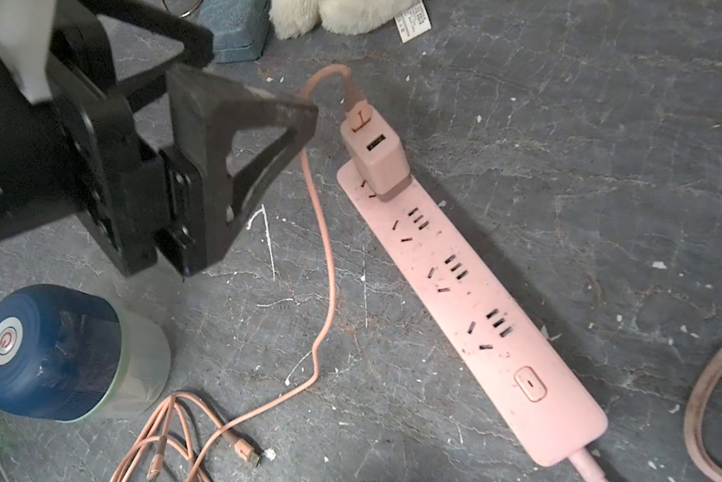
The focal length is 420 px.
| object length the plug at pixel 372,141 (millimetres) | 59 |
